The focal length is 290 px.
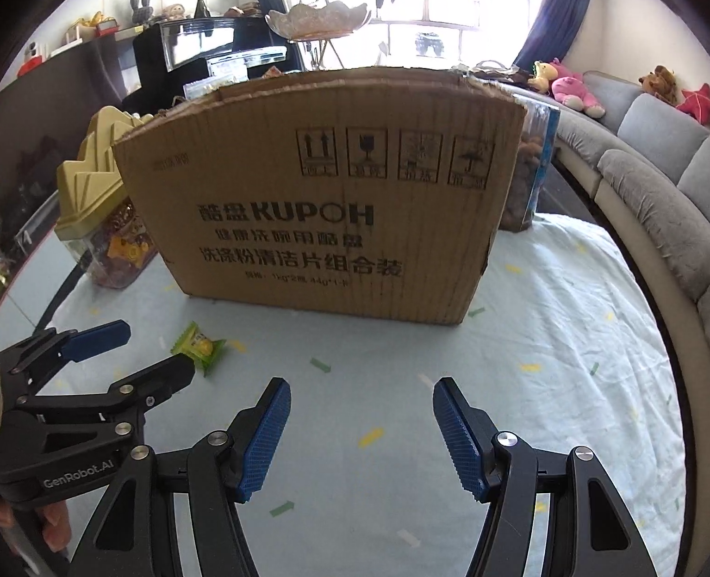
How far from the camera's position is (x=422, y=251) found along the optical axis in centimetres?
14.3

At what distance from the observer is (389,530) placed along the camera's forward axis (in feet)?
0.349

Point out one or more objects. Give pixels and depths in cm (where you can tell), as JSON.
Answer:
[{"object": "grey sofa", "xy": [658, 182]}, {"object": "box", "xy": [324, 208], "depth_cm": 13.3}, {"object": "snack", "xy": [198, 348], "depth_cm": 17.2}]

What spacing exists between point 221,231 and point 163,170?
53mm

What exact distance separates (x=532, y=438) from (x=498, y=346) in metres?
0.069

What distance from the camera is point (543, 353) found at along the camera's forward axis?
169mm

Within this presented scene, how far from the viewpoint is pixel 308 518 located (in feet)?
0.369

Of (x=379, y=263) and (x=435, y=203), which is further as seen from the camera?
(x=379, y=263)

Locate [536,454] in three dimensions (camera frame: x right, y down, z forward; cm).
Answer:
(5.7, 5.1, 6.4)

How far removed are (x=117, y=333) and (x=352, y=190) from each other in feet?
0.605

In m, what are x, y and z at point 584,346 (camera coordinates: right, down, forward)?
(0.181, 0.043, 0.167)

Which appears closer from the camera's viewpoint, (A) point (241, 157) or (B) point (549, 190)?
(A) point (241, 157)

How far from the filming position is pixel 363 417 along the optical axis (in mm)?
152

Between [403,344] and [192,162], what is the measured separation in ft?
0.551

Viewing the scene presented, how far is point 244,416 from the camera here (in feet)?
0.282

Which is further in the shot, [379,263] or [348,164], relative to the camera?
[379,263]

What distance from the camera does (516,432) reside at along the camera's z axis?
0.443 ft

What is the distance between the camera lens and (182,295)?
226 mm
